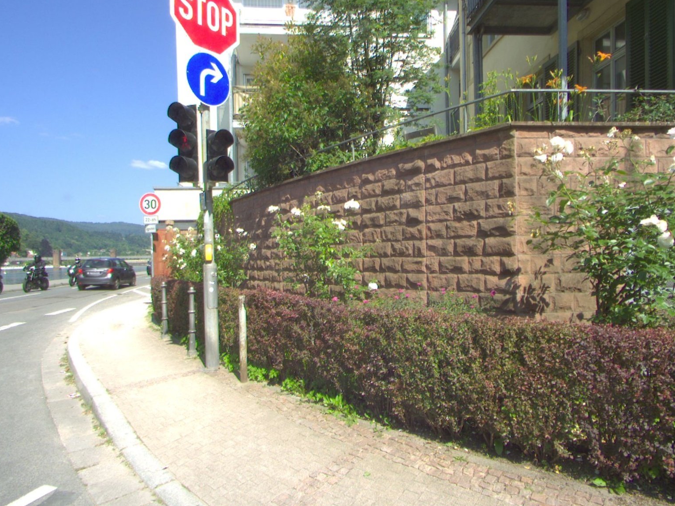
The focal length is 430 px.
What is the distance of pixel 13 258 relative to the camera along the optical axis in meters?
26.6

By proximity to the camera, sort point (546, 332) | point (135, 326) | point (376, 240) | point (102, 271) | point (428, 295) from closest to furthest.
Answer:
1. point (546, 332)
2. point (428, 295)
3. point (376, 240)
4. point (135, 326)
5. point (102, 271)

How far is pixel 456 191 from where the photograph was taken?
459 cm

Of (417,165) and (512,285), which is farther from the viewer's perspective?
(417,165)

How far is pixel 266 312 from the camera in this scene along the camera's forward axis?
14.7ft

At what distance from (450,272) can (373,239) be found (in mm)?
1168

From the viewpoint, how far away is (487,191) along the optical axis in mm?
4340

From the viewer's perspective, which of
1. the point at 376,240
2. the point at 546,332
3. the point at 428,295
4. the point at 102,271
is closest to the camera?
the point at 546,332

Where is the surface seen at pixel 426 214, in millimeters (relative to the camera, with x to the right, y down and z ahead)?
(993, -416, 4876)

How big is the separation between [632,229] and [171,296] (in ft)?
21.4

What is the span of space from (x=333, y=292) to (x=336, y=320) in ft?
5.59

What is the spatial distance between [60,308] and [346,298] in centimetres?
1137

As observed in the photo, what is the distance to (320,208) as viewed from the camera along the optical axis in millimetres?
6290

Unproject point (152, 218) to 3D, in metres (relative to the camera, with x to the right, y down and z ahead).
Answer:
(-5.06, -0.91, 11.80)

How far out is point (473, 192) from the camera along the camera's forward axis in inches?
175

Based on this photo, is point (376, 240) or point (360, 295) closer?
point (360, 295)

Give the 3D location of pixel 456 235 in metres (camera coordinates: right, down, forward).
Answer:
(1.25, -0.17, 4.58)

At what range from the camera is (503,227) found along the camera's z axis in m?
4.22

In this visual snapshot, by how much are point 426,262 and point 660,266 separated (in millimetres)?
2402

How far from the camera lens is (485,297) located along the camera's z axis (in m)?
4.34

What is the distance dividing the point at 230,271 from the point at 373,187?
3135 millimetres

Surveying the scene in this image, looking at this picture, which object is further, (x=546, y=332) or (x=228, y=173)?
(x=228, y=173)

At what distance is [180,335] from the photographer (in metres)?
7.37
